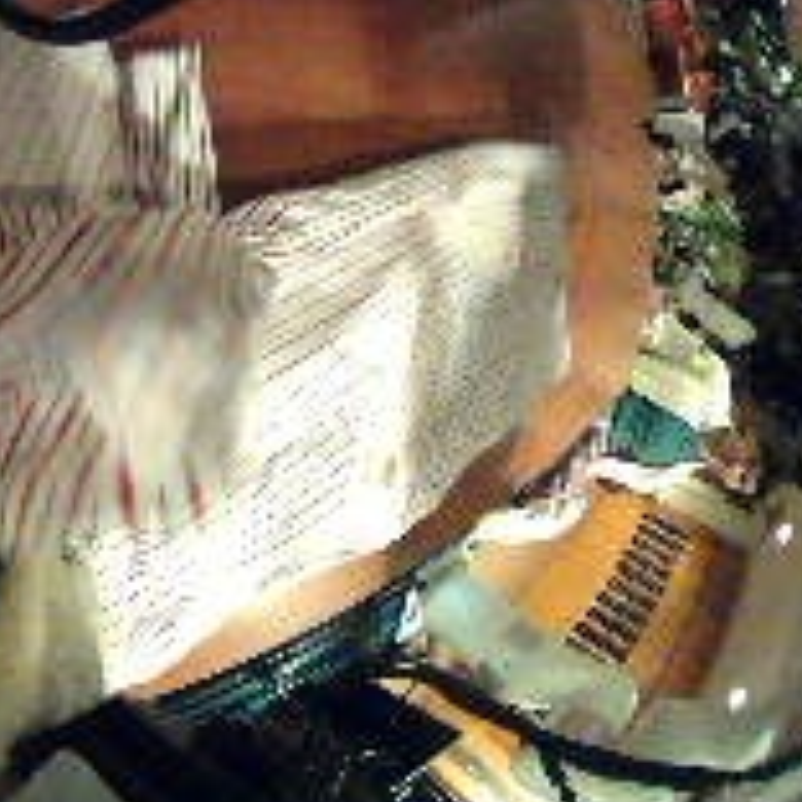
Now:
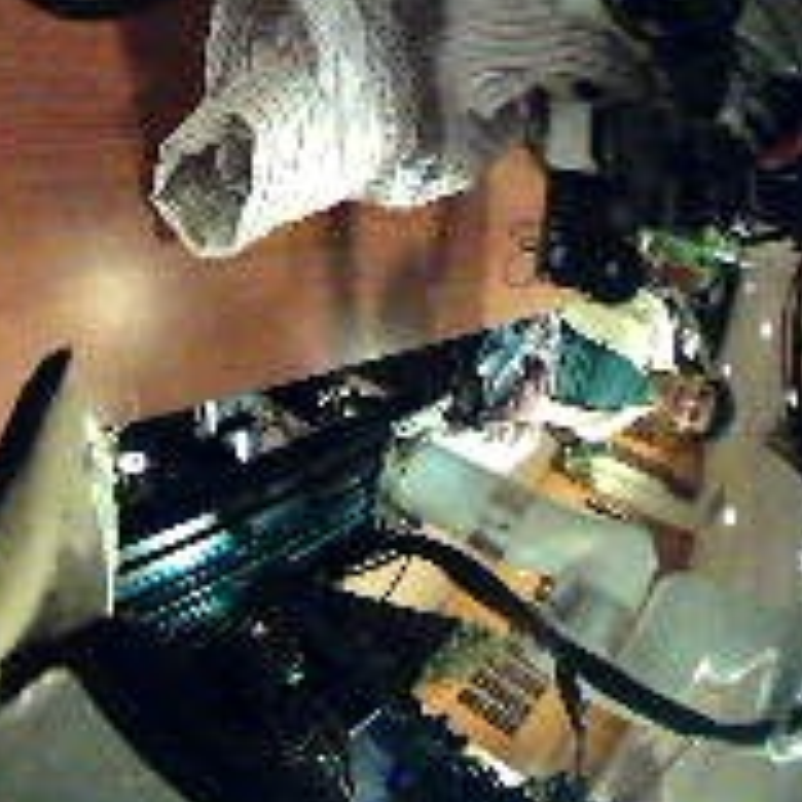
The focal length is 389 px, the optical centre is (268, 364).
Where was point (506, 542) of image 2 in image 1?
[507, 675]
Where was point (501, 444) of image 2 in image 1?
[544, 518]
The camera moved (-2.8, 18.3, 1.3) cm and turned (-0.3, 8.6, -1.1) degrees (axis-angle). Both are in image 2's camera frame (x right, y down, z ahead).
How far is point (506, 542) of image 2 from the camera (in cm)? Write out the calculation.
Match in image 1: (507, 675)
Lens distortion: too large to triangulate
Estimated depth ≈ 34.7 cm
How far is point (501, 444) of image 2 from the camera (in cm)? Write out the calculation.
Match in image 1: (544, 518)
Lens distortion: too large to triangulate
Estimated depth ≈ 84.6 cm
